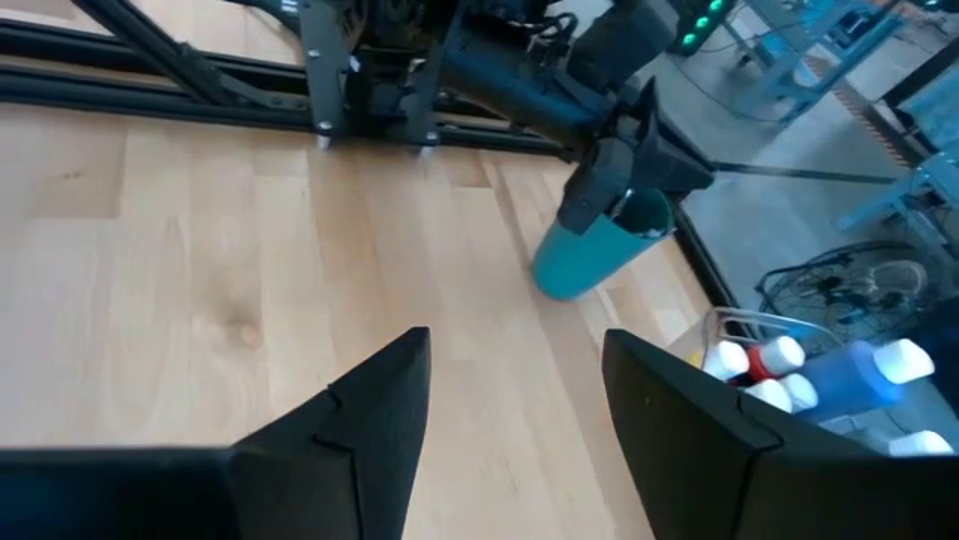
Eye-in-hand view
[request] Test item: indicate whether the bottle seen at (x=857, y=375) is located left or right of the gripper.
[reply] right
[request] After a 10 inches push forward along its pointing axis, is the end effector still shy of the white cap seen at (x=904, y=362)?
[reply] no
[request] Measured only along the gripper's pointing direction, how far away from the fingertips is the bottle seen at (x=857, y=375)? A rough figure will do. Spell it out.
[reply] eight inches
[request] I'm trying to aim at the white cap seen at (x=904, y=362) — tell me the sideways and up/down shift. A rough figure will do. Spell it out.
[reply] right by twelve inches, down by five inches
